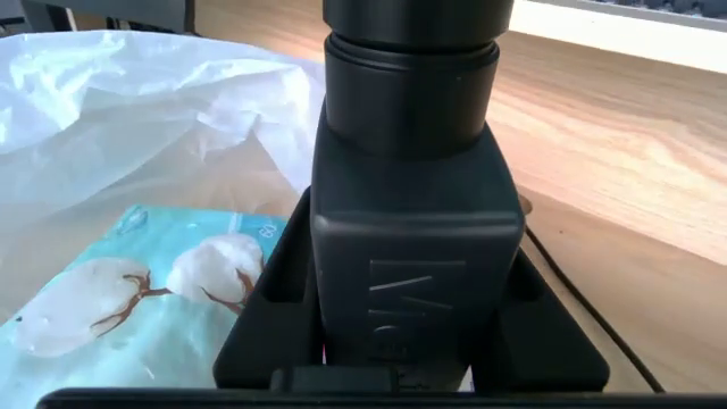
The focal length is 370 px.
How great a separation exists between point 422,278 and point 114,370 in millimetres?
123

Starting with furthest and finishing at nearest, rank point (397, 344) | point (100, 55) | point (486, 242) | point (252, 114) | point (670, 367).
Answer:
point (670, 367), point (252, 114), point (100, 55), point (397, 344), point (486, 242)

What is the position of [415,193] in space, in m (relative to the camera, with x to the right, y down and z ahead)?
(0.009, -0.002, 0.063)

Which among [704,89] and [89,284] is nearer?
[89,284]

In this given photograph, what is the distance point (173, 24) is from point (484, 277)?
431mm

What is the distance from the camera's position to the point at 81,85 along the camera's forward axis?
0.14 meters

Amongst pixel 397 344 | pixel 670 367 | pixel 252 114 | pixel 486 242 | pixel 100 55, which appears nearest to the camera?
pixel 486 242

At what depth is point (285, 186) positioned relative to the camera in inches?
8.57

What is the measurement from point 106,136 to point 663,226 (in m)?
0.43

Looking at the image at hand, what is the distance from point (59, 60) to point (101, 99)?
17mm

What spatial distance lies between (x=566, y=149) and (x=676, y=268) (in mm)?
141

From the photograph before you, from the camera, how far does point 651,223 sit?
0.34m

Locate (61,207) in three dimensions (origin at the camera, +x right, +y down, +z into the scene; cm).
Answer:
(-13.8, 0.1, 17.0)

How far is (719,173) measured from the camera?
289 millimetres

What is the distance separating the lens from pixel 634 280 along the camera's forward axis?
31.7 cm

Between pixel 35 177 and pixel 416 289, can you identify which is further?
pixel 35 177

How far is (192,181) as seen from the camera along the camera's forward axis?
8.10 inches

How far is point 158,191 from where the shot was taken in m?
0.20

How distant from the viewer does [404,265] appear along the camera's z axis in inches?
2.53

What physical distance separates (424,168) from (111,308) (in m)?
0.14

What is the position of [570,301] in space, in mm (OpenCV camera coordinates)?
(169, 78, 298)

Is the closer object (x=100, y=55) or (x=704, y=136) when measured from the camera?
(x=100, y=55)

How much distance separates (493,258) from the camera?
63 millimetres
